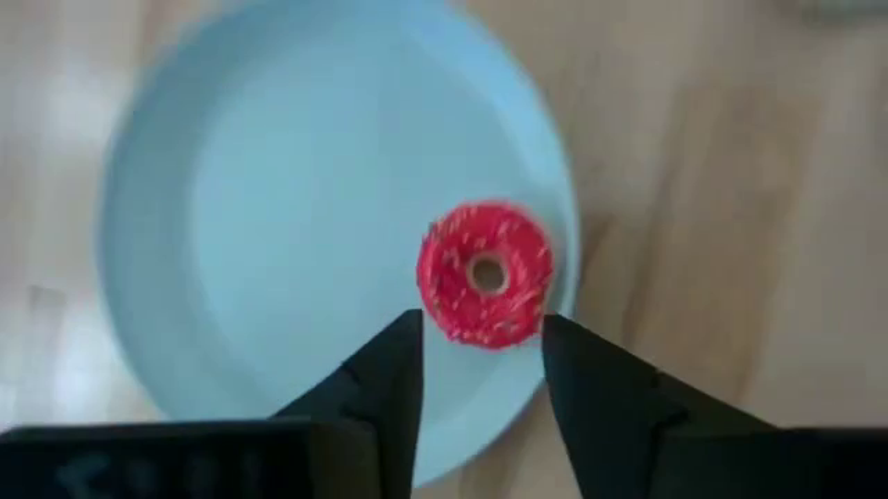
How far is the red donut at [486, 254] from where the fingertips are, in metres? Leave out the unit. 0.049
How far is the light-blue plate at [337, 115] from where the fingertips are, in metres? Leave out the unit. 0.115
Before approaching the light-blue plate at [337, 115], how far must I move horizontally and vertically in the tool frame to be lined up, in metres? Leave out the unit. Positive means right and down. (-0.054, -0.047)
